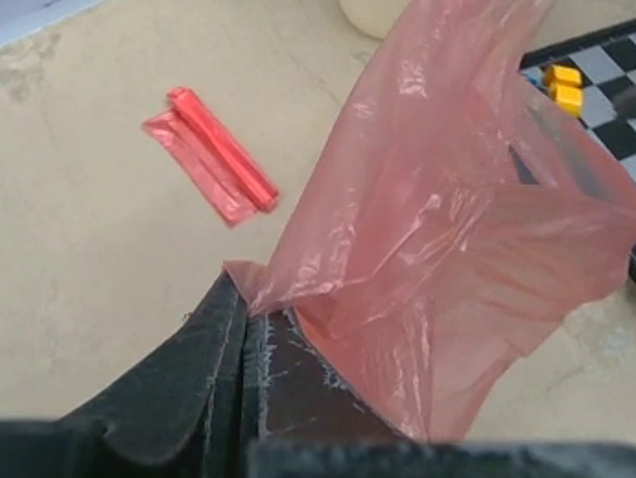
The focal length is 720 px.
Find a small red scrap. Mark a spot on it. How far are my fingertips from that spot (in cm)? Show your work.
Where the fingertips would meet: pixel (252, 287), depth ~ 14.8 cm
Small red scrap: pixel (188, 130), depth ~ 55.4 cm
Ahead = object depth - fingertip depth = 55.4 - 14.8 = 40.6 cm
Right of the fingertips ~ -7.1 cm
Down from the fingertips ~ -5.4 cm
Total distance = sqrt(ahead**2 + right**2 + down**2) = sqrt(40.6**2 + (-7.1)**2 + (-5.4)**2) = 41.6 cm
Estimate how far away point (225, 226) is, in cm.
51.4
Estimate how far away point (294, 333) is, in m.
0.107
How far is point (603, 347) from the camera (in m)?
0.494
